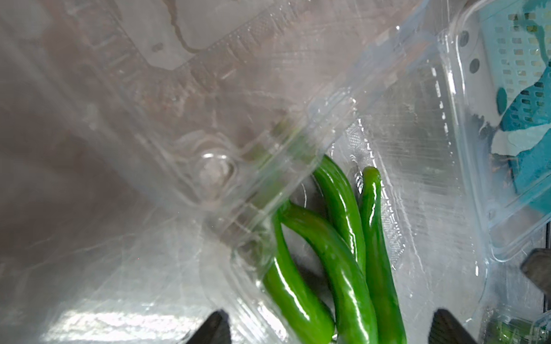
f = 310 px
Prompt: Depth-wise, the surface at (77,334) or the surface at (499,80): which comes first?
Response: The surface at (77,334) is closer.

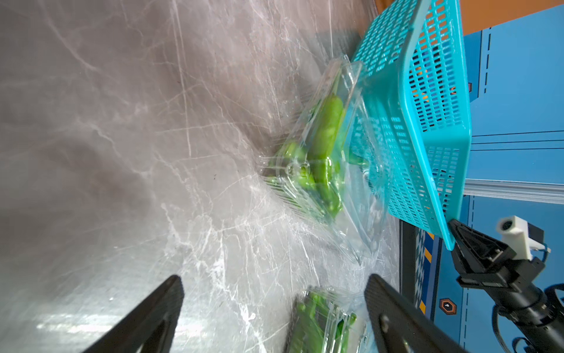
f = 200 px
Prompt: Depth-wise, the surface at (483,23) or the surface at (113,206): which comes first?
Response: The surface at (113,206) is closer.

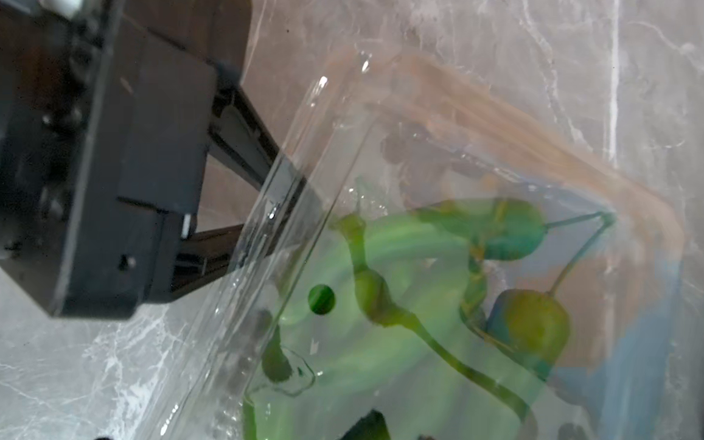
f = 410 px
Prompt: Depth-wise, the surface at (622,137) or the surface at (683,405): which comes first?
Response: The surface at (683,405) is closer.

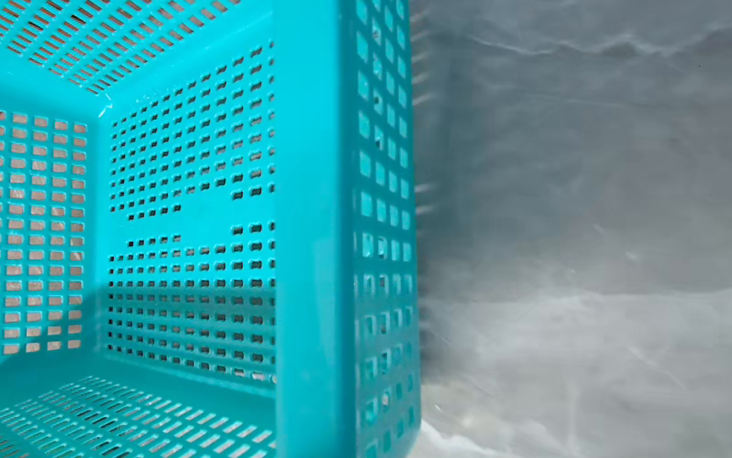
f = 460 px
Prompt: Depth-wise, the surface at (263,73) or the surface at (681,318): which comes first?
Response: The surface at (681,318) is closer.

